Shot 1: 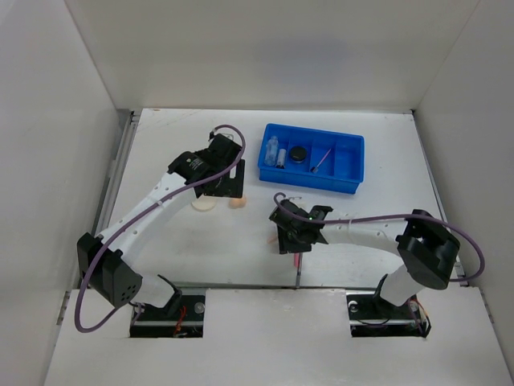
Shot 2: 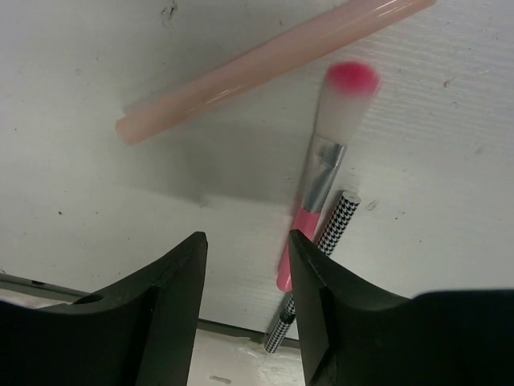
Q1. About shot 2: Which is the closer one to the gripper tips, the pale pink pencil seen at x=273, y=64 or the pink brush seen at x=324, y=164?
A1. pink brush

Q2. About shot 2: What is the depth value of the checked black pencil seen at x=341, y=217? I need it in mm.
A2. 154

